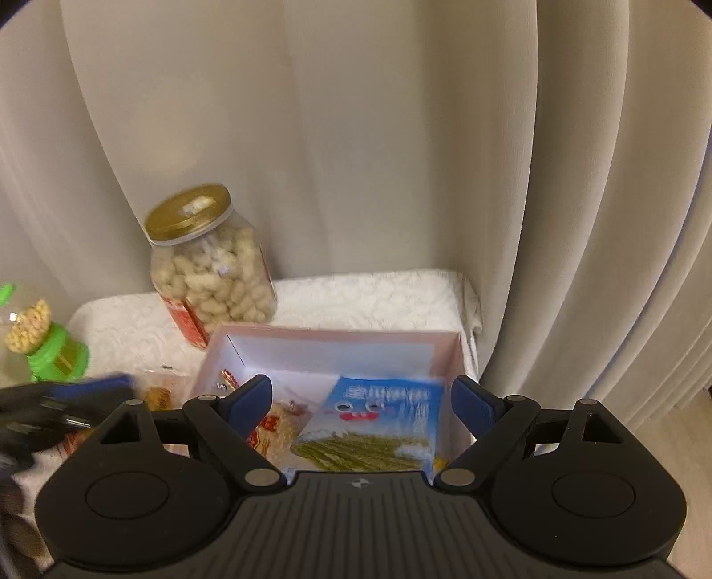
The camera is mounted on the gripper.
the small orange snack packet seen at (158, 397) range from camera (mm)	252
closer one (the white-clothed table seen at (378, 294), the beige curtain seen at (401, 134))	beige curtain
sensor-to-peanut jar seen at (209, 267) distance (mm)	266
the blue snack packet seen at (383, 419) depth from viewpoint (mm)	235
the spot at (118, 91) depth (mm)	205
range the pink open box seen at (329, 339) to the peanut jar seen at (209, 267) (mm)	122
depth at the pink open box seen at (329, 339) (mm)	250
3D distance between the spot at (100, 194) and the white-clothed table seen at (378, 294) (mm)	368
